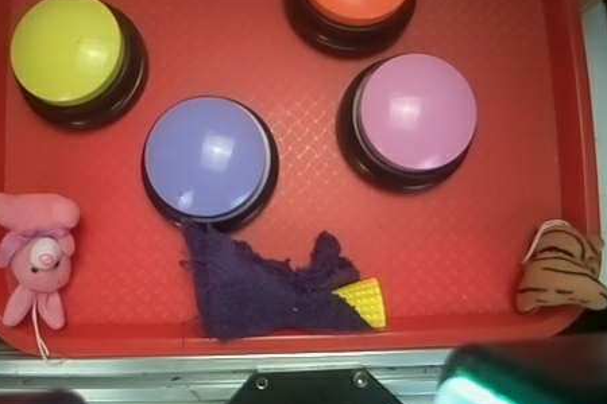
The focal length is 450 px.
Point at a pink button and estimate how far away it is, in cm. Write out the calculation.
Pixel: (416, 111)
Opposite edges: (415, 54), (415, 177)
Size in the image = 177 - 54 = 123 px
Physical size ≈ 7.4 cm
Distance from the camera = focal length · physical size / size in the image = 450 · 7.4 / 123 = 27.1 cm
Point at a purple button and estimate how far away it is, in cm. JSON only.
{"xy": [211, 156], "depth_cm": 25.8}
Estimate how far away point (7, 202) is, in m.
0.261
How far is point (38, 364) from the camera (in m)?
0.278
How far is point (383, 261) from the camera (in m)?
0.282
